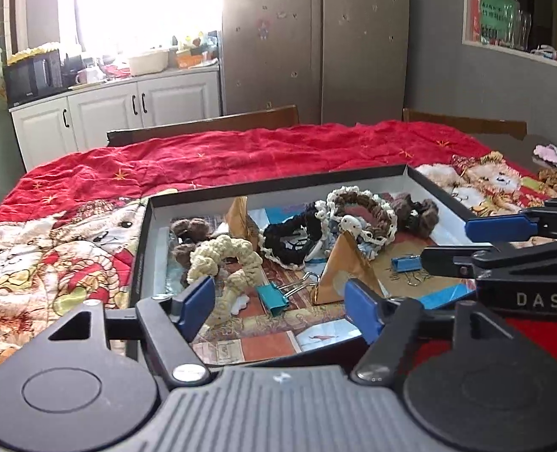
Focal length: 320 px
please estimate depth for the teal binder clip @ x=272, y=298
~23.4 cm.
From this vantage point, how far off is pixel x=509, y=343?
~6.1 cm.
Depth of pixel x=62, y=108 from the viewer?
~141.7 cm.
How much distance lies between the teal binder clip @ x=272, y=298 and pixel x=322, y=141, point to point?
~37.7 cm.
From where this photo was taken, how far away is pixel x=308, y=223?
~27.7 cm.
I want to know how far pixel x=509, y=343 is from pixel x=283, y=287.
~20.4 cm.
